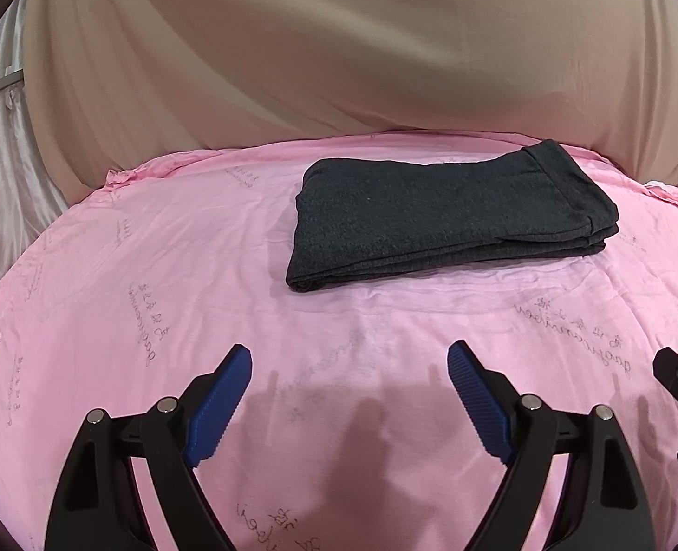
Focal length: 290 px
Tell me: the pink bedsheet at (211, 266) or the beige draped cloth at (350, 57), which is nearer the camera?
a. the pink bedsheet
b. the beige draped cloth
a. the pink bedsheet
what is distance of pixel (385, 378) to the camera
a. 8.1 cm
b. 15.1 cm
b. 15.1 cm
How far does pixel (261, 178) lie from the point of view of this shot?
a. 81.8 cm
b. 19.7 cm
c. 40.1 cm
c. 40.1 cm
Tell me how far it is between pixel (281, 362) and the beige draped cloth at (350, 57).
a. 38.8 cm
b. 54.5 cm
a. 38.8 cm
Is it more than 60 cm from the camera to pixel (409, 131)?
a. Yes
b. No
b. No
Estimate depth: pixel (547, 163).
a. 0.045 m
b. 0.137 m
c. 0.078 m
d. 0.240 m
d. 0.240 m
